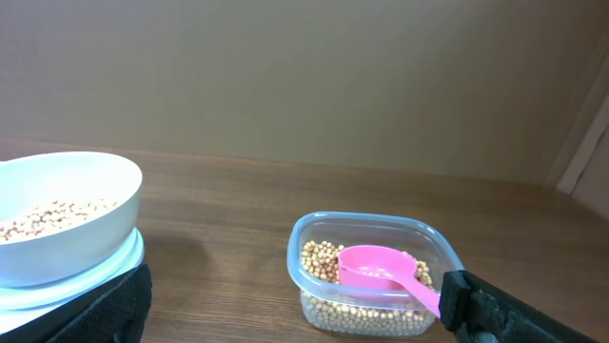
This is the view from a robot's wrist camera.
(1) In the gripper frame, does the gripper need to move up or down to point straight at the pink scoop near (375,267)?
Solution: It's down.
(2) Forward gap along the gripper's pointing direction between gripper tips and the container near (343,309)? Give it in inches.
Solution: About 4.7 inches, forward only.
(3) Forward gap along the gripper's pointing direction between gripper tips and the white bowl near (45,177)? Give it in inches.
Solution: About 9.3 inches, forward only.
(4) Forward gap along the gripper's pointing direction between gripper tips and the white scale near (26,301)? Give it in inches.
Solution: About 4.3 inches, forward only.
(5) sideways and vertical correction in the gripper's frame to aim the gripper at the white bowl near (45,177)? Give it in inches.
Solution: Move the gripper 11.5 inches left and 3.1 inches down.
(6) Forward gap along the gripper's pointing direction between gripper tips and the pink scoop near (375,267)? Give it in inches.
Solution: About 7.0 inches, forward only.
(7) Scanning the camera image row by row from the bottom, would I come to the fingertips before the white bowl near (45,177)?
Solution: Yes.
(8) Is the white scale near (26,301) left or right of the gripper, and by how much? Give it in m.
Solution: 0.225 metres left, approximately.
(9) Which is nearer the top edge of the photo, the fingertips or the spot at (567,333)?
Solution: The fingertips are nearer the top of the photo than the spot at (567,333).
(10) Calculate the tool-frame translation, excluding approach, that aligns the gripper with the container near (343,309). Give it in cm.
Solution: To center the container near (343,309) on the tool axis, the gripper moves 3.6 centimetres right and 14.6 centimetres down.
